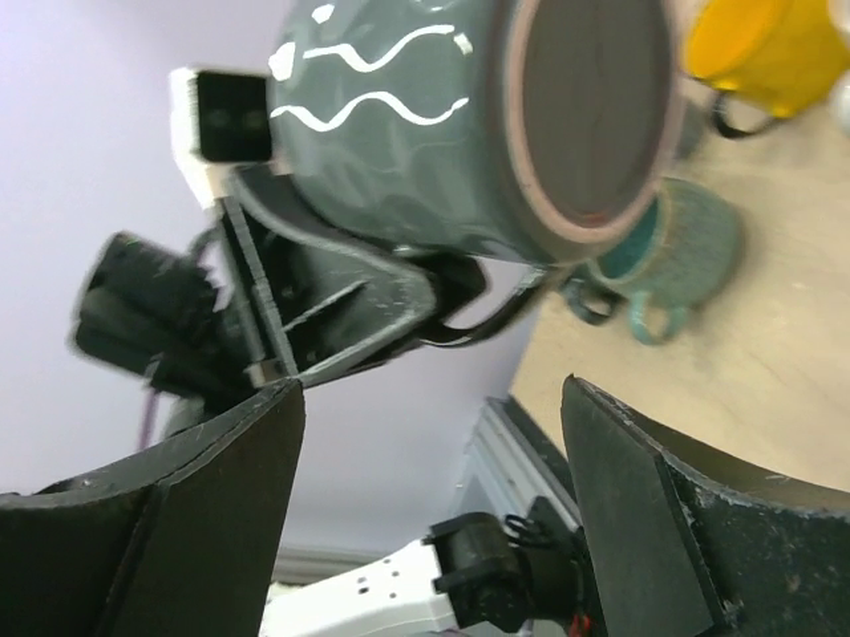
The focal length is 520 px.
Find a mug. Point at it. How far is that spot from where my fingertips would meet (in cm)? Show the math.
Where the fingertips would meet: at (430, 389), depth ~ 14.9 cm
Mug: at (674, 262), depth ~ 39.7 cm
Ahead = object depth - fingertip depth = 39.7 - 14.9 = 24.8 cm
Right of the fingertips ~ 18.3 cm
Down from the fingertips ~ -6.7 cm
Total distance = sqrt(ahead**2 + right**2 + down**2) = sqrt(24.8**2 + 18.3**2 + (-6.7)**2) = 31.5 cm
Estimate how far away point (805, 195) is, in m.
0.379
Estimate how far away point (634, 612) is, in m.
0.094
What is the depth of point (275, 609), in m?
0.435
